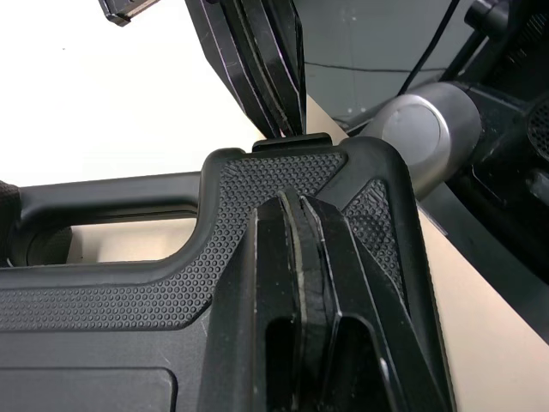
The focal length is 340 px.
depth to the surface at (399, 190): 105 millimeters.
the surface at (129, 179) camera depth: 137 millimeters.
lens-to-surface at (296, 197) distance: 86 millimeters.
the surface at (122, 294) distance to camera: 96 millimeters.
